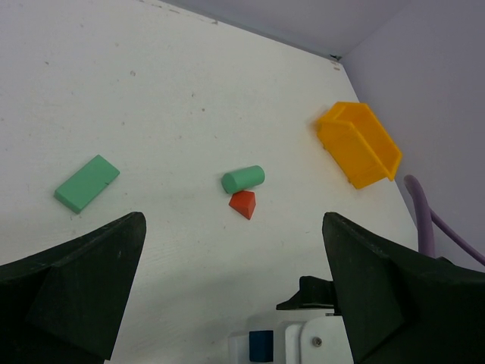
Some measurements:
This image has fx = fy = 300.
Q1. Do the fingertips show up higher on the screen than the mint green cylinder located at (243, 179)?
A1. no

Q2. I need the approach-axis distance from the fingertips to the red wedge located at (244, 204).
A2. 17.1 centimeters

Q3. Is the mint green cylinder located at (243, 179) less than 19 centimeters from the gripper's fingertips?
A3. no

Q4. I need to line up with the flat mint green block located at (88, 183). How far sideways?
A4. left 15.0 centimeters

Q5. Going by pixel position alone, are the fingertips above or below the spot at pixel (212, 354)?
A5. above

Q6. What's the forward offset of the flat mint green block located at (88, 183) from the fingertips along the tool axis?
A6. 11.7 centimeters

